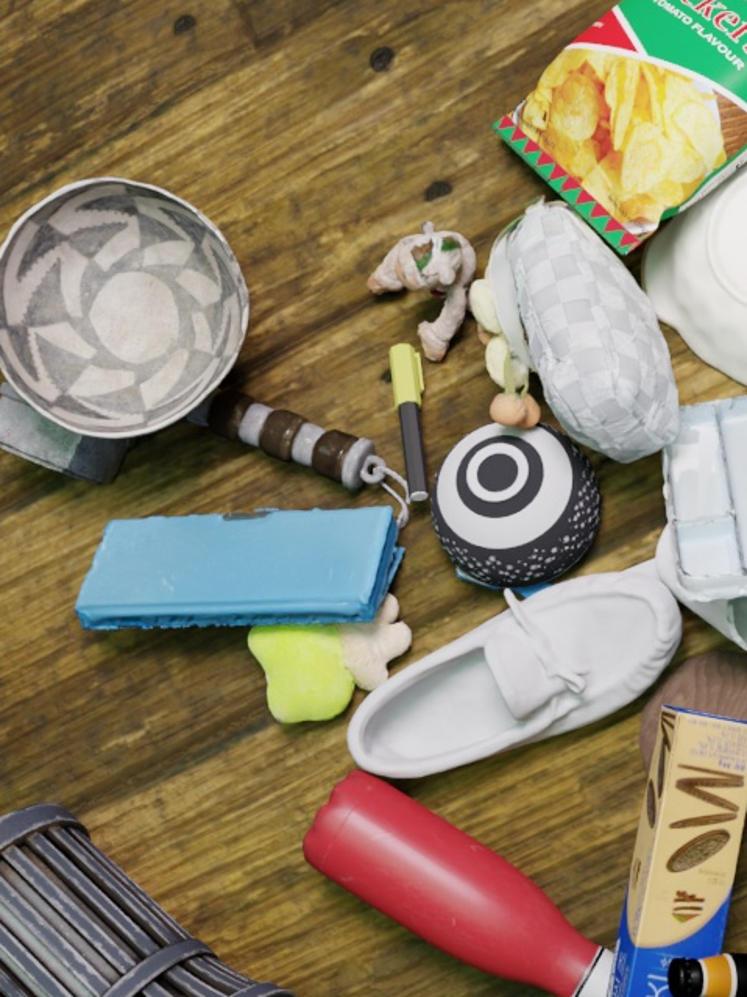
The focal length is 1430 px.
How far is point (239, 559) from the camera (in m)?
1.01
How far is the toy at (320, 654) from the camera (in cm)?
102.5
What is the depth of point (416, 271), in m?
0.99
